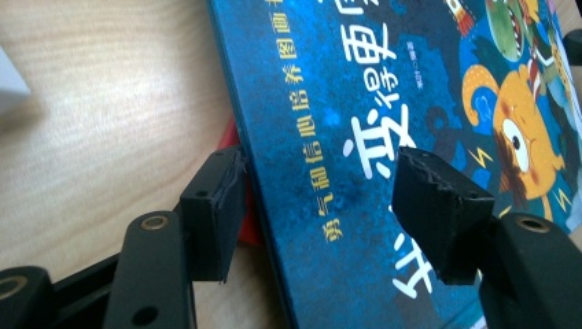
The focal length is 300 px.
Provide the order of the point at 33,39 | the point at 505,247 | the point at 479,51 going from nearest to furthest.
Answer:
the point at 505,247 < the point at 33,39 < the point at 479,51

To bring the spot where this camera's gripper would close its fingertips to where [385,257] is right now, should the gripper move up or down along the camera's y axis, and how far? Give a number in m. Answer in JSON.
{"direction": "down", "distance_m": 0.034}

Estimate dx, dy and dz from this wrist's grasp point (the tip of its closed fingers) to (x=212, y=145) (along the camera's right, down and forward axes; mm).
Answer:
(-41, -9, 6)

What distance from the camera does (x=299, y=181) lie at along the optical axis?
0.099 m

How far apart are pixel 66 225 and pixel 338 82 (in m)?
0.105

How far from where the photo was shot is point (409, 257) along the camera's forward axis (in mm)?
124

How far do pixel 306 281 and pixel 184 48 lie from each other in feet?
0.323

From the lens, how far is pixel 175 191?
10.9 cm

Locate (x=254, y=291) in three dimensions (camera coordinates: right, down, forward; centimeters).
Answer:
(-1.5, 5.1, 11.9)

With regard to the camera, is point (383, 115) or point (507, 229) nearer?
point (507, 229)

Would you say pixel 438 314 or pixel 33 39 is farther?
pixel 438 314

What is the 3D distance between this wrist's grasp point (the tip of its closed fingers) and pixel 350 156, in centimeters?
1.4

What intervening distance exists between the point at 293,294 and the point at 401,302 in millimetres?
50

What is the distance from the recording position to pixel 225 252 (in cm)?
7.6

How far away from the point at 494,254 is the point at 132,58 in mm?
125

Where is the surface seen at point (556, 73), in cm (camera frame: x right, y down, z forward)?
(21.5, -7.4, 23.9)

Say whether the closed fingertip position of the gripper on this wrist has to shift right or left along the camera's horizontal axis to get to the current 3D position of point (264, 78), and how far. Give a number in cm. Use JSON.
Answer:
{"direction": "left", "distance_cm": 1.9}

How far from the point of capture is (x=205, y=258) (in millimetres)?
72

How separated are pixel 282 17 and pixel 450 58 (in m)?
0.118

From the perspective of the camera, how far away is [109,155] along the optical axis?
10.0cm

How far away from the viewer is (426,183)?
0.267ft

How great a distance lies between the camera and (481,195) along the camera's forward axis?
0.226 feet

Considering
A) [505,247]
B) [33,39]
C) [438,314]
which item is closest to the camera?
[505,247]

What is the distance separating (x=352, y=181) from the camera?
0.112 m

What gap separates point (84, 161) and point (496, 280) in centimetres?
11.9

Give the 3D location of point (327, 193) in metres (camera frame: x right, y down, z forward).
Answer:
(0.013, 0.010, 0.104)

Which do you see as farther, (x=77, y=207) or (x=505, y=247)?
(x=77, y=207)
